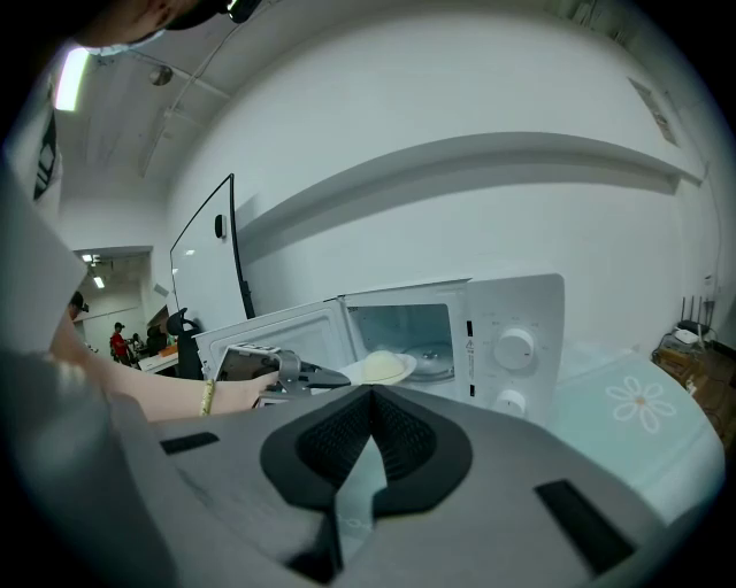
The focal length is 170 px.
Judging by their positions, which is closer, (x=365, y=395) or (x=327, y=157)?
(x=365, y=395)

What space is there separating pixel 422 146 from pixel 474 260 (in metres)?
0.483

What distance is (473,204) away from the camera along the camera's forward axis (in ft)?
1.970

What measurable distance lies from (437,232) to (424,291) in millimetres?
520

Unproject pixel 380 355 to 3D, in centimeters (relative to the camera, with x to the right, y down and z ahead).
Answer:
(2.1, 11.9, 32.9)

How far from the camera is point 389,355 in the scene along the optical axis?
1.088ft

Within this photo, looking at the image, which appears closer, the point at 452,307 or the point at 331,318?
the point at 452,307

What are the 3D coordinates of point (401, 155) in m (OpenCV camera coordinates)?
(0.125, -0.538, 0.557)

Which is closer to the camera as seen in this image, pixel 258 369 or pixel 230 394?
pixel 230 394

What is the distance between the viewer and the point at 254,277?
3.465 ft

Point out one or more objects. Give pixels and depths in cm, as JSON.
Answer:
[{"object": "dish", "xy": [380, 369], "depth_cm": 30.8}]

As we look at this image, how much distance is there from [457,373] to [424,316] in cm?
34.4

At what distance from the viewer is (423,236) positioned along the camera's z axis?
0.690 m

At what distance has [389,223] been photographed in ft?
2.391

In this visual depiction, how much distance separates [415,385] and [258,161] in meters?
1.274

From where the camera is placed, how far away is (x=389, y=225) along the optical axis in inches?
28.79

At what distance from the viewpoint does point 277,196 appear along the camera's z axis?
72.4 centimetres

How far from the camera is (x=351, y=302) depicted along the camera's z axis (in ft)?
1.417
